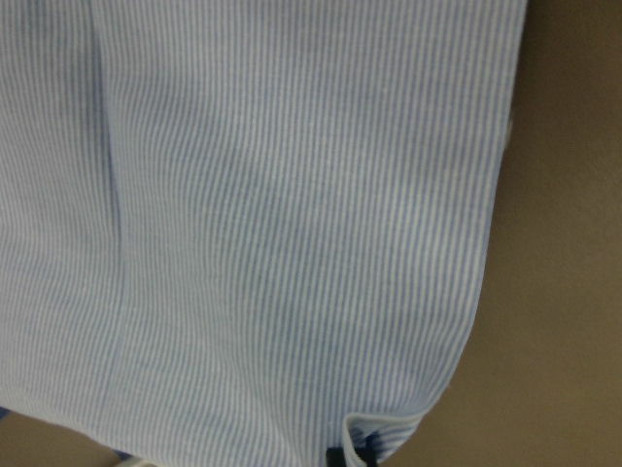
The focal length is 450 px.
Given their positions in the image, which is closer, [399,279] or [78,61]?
[399,279]

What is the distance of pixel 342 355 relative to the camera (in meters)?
0.180

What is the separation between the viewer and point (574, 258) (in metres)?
0.178

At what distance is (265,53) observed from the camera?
0.545 ft

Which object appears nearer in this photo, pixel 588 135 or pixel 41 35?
pixel 588 135

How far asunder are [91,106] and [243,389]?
0.142 metres

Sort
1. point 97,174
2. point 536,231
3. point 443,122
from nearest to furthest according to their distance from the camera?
point 443,122 < point 536,231 < point 97,174

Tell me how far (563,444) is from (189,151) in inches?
8.63

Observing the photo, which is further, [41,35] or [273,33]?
[41,35]

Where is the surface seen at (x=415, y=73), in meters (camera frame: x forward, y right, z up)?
(0.154, 0.035, 0.054)

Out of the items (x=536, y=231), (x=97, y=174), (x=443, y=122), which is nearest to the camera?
(x=443, y=122)

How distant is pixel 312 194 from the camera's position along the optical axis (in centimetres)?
17.1

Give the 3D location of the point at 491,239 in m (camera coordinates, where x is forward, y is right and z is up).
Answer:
(0.187, 0.075, -0.003)

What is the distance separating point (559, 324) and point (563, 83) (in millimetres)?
100

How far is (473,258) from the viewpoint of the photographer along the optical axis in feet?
0.536

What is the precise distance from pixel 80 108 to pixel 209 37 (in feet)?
0.235

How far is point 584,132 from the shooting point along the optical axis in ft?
0.521

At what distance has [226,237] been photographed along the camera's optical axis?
0.600 ft

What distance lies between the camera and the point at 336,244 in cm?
17.3

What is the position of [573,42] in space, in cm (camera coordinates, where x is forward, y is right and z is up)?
(14.9, 8.7, 6.3)

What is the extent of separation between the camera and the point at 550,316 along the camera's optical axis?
191 mm

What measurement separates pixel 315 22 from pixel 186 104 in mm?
60

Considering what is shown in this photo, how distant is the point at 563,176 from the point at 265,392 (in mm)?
146
